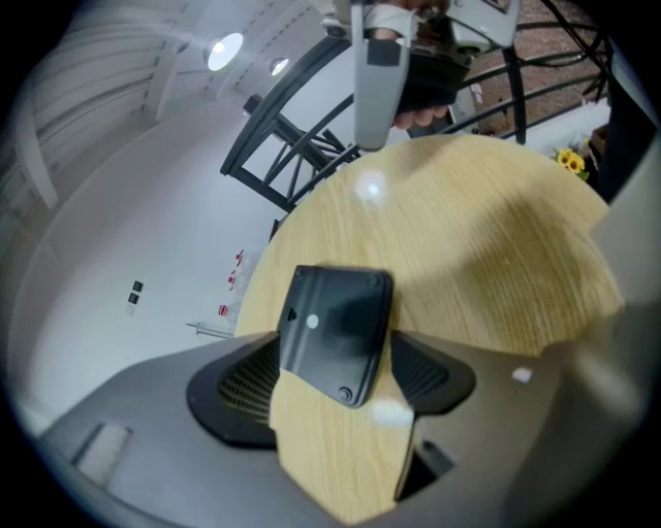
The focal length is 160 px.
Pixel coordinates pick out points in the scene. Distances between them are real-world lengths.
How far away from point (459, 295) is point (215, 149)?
3088 millimetres

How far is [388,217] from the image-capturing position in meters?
0.153

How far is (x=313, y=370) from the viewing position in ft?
0.389

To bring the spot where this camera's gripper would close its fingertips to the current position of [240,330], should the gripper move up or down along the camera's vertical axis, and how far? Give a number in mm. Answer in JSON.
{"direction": "down", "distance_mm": 109}

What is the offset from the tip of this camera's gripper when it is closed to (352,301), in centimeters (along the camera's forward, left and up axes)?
(1.3, -0.7, 2.0)

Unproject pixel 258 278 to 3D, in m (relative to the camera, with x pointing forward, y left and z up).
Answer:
(0.336, 0.173, -0.041)

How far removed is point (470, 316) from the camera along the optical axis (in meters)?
0.075

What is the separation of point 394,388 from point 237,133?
3.781 meters

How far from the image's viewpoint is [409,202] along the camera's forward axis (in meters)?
0.140

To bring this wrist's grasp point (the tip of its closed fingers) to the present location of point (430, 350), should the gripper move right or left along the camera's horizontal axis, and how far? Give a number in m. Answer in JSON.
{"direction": "right", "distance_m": 0.036}

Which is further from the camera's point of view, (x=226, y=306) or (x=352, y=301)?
(x=226, y=306)

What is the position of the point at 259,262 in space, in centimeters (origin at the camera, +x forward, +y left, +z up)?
(37.5, 18.9, -0.4)

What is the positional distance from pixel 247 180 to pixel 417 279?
32.96 inches

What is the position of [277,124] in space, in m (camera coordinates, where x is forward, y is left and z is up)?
(1.039, 0.487, 1.180)

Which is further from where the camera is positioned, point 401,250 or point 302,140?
point 302,140

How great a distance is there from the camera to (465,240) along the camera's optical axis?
9.3 centimetres

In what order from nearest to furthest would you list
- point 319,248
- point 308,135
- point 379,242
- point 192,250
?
point 379,242 → point 319,248 → point 308,135 → point 192,250

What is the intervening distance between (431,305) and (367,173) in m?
0.196

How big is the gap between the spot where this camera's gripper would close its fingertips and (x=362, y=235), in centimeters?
10.3

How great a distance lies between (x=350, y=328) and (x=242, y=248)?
1.985m

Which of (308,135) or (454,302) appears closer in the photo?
(454,302)

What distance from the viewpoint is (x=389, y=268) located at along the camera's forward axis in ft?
0.429

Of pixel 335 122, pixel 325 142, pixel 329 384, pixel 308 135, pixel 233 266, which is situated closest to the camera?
pixel 329 384

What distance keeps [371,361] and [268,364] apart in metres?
0.068

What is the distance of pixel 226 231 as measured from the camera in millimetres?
1633

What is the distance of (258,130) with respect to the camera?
18.51 inches

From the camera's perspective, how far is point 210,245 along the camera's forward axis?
1.432 meters
